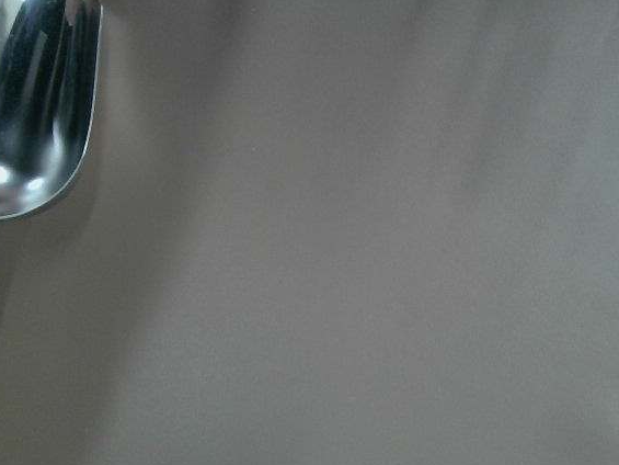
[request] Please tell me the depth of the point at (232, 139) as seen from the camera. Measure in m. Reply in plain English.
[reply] The point at (232, 139) sits 0.320 m from the camera.
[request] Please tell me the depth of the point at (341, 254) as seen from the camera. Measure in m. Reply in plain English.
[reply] The point at (341, 254) sits 0.333 m from the camera.
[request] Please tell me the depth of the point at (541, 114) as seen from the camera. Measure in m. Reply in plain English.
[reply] The point at (541, 114) sits 0.328 m from the camera.
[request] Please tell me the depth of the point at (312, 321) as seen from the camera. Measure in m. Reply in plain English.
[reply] The point at (312, 321) sits 0.337 m from the camera.
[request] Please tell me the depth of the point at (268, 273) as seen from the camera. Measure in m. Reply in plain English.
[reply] The point at (268, 273) sits 0.331 m from the camera.
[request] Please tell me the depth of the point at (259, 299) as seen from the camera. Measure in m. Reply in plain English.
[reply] The point at (259, 299) sits 0.333 m from the camera.
